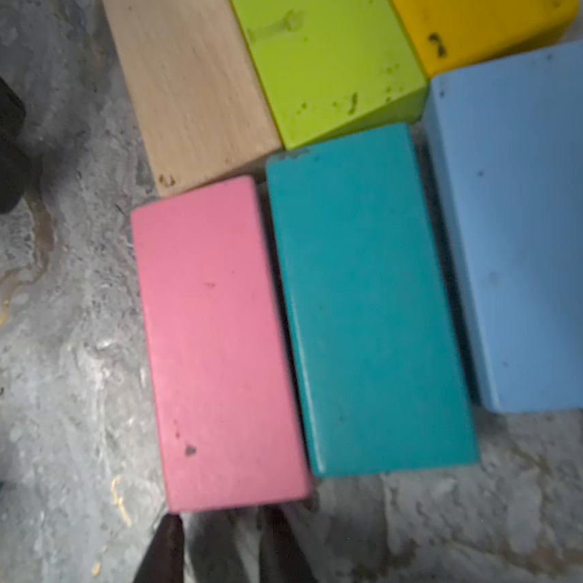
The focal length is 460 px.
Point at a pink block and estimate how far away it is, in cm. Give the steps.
Location: (215, 340)
Endpoints: (149, 354), (284, 336)
Size in the image = sqrt((284 - 149)**2 + (354 - 336)**2) = 136 px
Actual size ~ 2.7 cm
Distance = focal length * actual size / size in the image = 460 * 2.7 / 136 = 9.1 cm
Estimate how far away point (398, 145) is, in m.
0.087
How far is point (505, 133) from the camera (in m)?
0.083
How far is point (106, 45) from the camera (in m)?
0.123
